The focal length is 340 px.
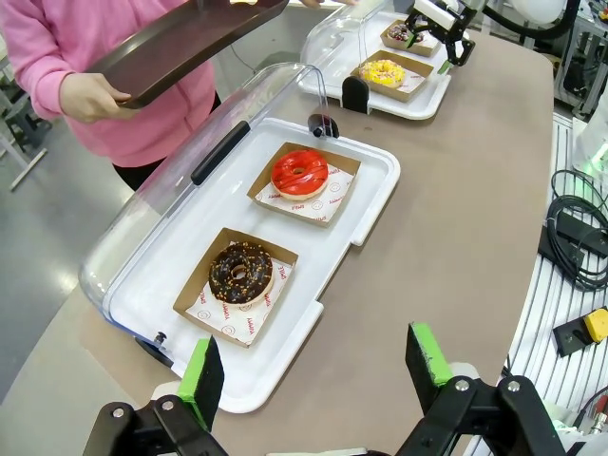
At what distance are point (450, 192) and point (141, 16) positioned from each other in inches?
24.47

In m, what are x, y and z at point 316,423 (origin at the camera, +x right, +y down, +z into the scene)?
(0.016, 0.232, 0.375)

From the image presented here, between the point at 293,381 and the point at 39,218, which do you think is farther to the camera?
the point at 39,218

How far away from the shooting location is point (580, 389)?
43.4 cm

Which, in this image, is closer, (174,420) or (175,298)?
(174,420)

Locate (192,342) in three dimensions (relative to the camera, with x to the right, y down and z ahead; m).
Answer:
(-0.154, 0.151, 0.442)

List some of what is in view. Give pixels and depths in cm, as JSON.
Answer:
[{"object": "chocolate donut", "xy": [240, 273], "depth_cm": 46.0}, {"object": "red donut", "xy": [299, 172], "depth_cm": 54.1}]

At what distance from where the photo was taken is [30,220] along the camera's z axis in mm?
1956

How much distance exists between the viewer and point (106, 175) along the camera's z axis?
2.046 m

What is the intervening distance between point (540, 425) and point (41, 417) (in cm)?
201.9

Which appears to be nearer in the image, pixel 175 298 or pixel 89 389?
pixel 175 298

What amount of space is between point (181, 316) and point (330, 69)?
0.603m

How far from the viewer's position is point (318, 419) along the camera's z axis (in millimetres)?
377

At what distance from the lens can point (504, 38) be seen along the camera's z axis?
2.222 metres

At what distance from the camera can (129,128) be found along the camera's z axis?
0.611 metres

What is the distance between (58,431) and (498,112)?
2.091 m

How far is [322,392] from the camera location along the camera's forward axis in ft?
1.296

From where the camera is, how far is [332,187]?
54.1 centimetres
